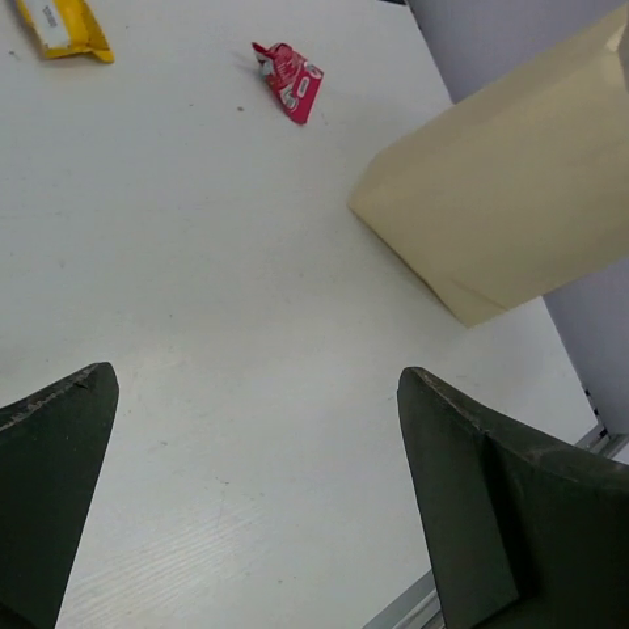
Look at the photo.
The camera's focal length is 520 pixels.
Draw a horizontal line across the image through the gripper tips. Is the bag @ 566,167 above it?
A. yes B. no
A. yes

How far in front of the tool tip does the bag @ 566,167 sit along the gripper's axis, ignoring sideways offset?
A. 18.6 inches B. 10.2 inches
B. 10.2 inches

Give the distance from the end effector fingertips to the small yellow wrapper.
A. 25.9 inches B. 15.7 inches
B. 15.7 inches

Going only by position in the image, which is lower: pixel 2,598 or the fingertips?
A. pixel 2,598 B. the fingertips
A. pixel 2,598

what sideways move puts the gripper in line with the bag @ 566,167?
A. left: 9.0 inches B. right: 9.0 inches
B. right: 9.0 inches

